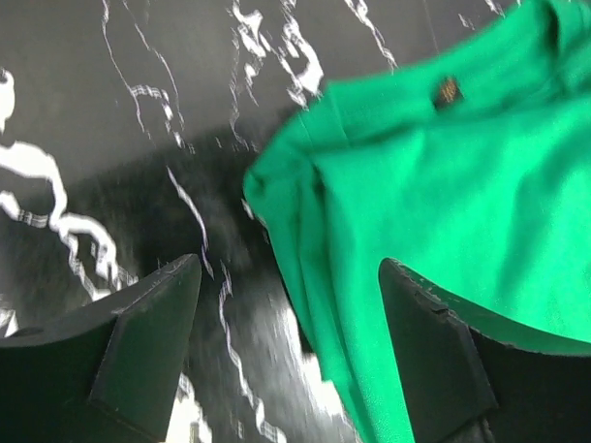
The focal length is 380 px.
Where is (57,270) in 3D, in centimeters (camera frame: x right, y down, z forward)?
(-10.8, 2.2, 16.9)

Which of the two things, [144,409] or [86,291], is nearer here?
[144,409]

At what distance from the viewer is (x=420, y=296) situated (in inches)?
4.28

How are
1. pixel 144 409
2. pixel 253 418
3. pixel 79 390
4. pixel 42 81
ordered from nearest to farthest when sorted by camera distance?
1. pixel 79 390
2. pixel 144 409
3. pixel 42 81
4. pixel 253 418

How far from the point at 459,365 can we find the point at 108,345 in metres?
0.074

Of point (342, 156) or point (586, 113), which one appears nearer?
point (342, 156)

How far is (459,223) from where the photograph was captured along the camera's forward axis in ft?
0.612

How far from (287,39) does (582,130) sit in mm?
163

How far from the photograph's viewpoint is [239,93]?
0.184 m

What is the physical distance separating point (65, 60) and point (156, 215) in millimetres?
79

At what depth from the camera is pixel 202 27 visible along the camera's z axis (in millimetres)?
178

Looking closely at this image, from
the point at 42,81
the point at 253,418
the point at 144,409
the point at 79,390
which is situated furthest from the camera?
the point at 253,418

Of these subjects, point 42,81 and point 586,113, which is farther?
point 586,113

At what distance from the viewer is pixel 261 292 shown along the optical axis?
0.193 metres

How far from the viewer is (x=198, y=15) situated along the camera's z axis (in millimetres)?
178

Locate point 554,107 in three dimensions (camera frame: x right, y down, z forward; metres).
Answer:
(0.139, -0.062, 0.201)

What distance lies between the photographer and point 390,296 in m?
0.134

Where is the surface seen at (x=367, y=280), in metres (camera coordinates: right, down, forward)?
(0.034, 0.028, 0.177)

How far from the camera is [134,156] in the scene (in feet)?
0.573

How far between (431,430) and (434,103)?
164 millimetres

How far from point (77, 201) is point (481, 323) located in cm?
16.8

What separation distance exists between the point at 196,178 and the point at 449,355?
0.136 meters

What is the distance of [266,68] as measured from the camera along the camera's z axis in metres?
0.187
